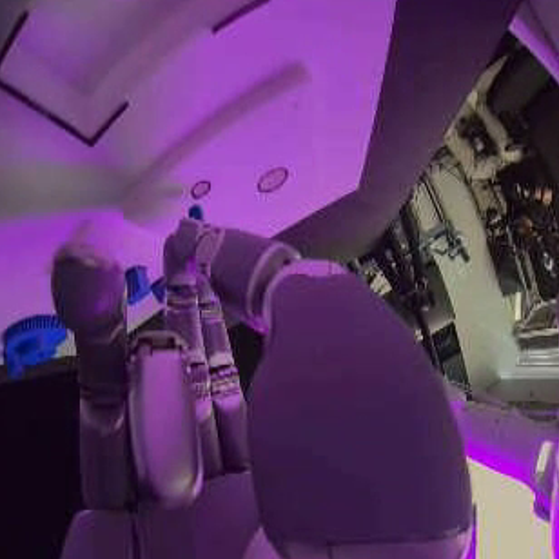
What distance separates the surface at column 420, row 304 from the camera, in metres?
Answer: Around 0.576 metres.
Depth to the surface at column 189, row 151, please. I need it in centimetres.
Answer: About 11.1 centimetres.
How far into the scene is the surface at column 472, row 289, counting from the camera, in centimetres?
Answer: It's 224.4 centimetres away.
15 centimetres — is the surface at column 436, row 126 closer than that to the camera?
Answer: No
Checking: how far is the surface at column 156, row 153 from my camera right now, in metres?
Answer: The depth is 0.105 metres.
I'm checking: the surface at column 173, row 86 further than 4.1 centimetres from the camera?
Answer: Yes
